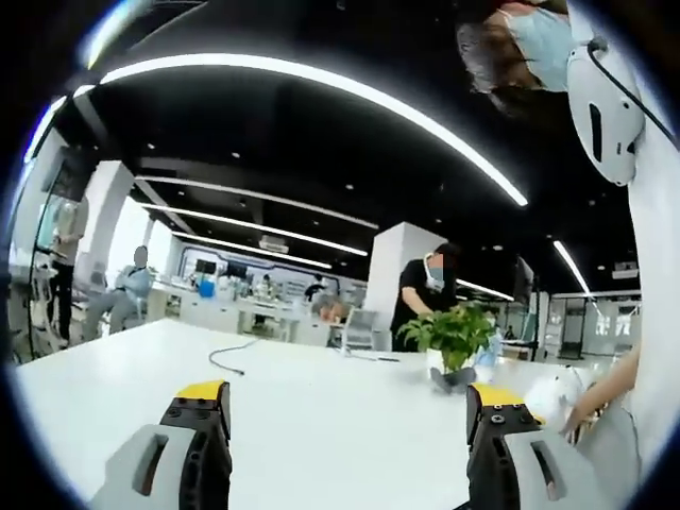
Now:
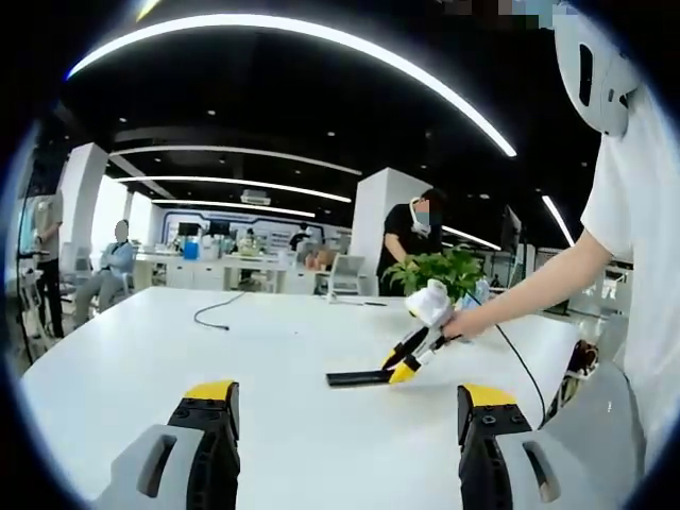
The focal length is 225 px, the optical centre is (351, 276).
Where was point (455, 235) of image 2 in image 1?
[469, 288]
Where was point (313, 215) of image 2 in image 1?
[330, 266]
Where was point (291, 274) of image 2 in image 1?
[305, 324]
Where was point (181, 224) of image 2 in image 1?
[198, 261]
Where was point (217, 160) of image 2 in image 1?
[238, 203]
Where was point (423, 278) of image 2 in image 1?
[437, 336]
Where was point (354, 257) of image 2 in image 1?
[368, 312]
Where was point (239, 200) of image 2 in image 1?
[257, 245]
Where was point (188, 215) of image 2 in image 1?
[206, 253]
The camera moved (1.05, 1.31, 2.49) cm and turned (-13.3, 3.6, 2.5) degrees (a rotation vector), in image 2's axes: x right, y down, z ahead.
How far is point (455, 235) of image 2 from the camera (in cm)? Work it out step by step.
Match in image 1: (469, 288)
Lens distortion: too large to triangulate
Estimated depth ≈ 463.6 cm
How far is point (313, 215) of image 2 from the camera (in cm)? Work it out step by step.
Match in image 1: (330, 266)
Lens distortion: small
With the camera's turn undone = (330, 266) rotated by (13.3, -3.6, -2.5) degrees = (313, 213)
Shift in y = 213 - 215 = -2 px, too small to triangulate
Estimated depth ≈ 492.7 cm
